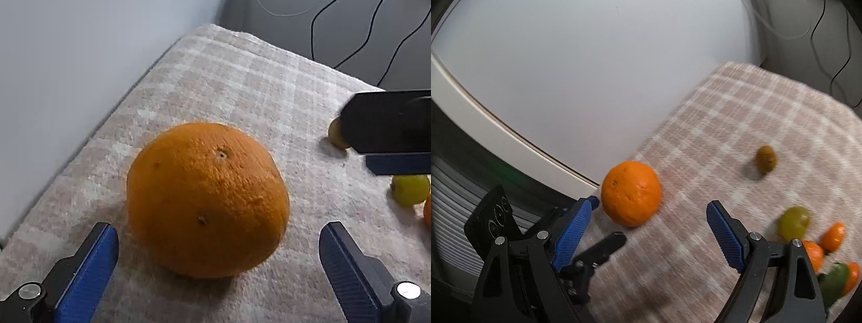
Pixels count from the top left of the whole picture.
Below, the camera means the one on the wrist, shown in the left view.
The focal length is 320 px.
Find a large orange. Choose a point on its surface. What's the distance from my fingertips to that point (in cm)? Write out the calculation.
Where the fingertips would meet: pixel (218, 224), depth ~ 13.1 cm
Large orange: pixel (206, 199), depth ~ 11.7 cm
Forward = object depth - fingertip depth = 11.7 - 13.1 = -1.4 cm
Right of the fingertips ~ -0.4 cm
Down from the fingertips ~ -1.3 cm
Total distance = sqrt(forward**2 + right**2 + down**2) = sqrt((-1.4)**2 + (-0.4)**2 + (-1.3)**2) = 2.0 cm
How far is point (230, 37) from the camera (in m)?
0.36
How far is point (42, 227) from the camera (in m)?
0.14
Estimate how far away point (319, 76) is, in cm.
35.3
